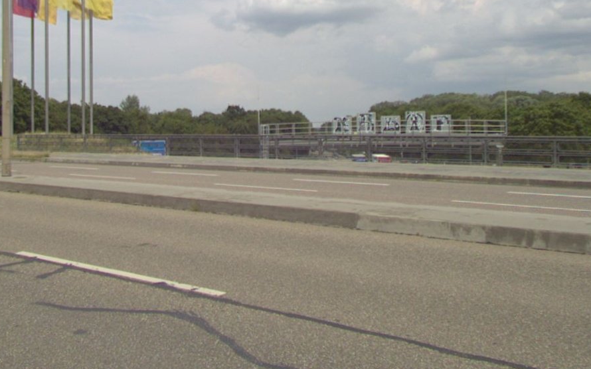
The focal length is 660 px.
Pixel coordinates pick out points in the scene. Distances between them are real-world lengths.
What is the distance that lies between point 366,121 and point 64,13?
28094 mm

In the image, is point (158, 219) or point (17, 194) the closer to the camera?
point (158, 219)

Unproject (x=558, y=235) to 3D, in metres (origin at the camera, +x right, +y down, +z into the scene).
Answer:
(2.78, 0.50, 7.74)

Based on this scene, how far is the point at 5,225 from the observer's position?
9845mm

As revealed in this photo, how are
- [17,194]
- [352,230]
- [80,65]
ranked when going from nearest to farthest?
[352,230] → [17,194] → [80,65]

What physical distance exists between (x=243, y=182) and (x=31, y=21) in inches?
1895

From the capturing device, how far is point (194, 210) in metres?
10.4

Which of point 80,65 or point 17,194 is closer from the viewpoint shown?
point 17,194

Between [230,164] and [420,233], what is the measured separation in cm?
2196

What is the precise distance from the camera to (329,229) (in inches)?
357

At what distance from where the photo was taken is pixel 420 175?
2207 cm

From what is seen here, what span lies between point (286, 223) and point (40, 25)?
60.2 metres

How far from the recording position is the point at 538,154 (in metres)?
23.8

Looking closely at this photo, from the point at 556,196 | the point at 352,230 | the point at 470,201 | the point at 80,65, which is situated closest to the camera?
the point at 352,230

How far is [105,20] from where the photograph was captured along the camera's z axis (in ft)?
201

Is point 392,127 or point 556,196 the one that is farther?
point 392,127

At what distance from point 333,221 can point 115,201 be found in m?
4.27

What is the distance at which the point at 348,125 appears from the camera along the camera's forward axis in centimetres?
5043

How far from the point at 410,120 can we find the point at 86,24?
33678 millimetres

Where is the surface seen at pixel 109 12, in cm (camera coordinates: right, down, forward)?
(-1794, -1615, 6130)

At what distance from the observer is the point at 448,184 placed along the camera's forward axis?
20843 mm

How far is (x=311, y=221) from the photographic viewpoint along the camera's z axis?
923 cm

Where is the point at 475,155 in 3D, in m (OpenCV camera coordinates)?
(6.32, -1.07, 24.97)
